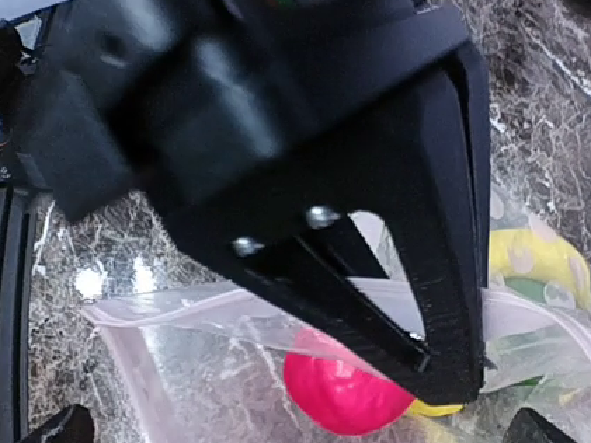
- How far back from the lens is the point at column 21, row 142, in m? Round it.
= 0.07
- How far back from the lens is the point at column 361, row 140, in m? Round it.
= 0.07
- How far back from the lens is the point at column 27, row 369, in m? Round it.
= 0.38
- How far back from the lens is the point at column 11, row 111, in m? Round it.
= 0.47
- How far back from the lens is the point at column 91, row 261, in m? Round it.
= 0.42
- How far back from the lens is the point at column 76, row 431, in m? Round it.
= 0.09
